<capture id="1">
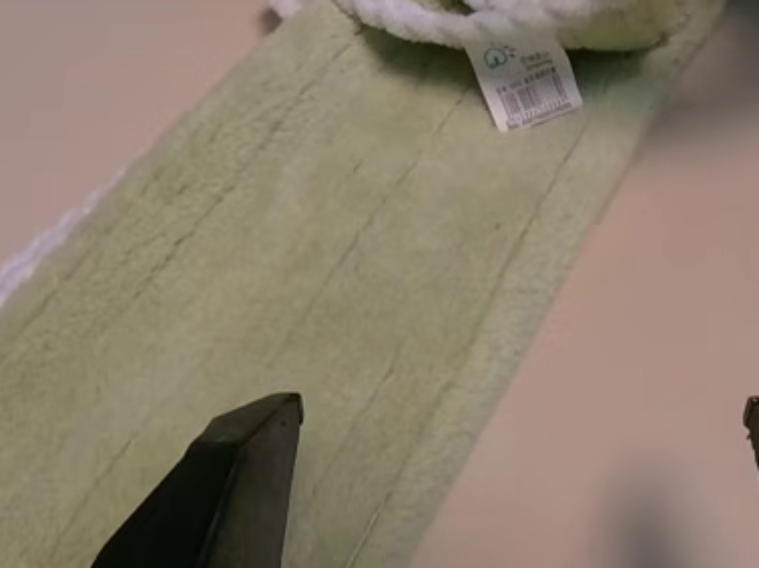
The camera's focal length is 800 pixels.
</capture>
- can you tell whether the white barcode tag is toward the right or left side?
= right
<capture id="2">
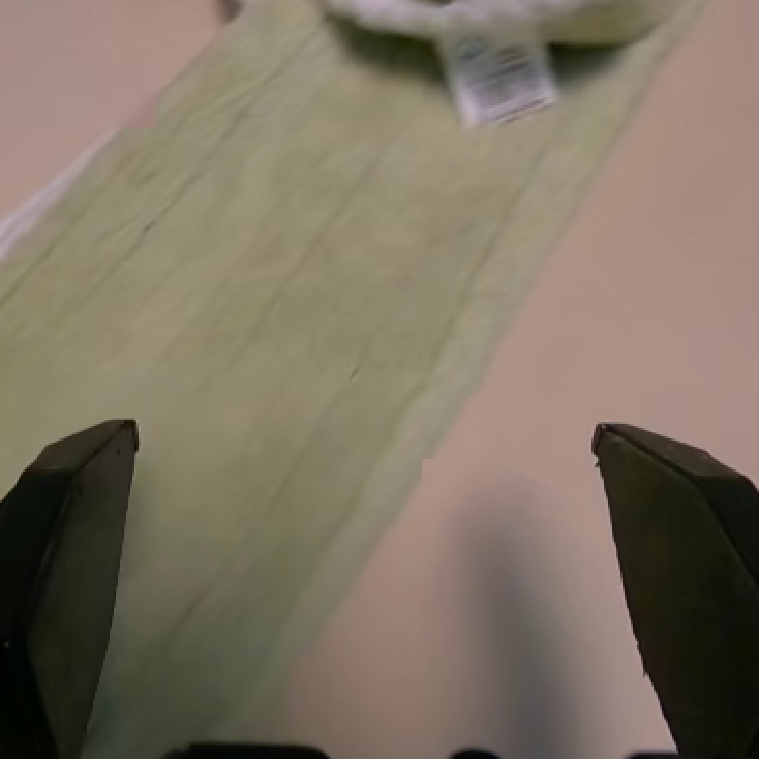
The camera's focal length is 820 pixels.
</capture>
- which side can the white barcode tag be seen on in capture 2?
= right
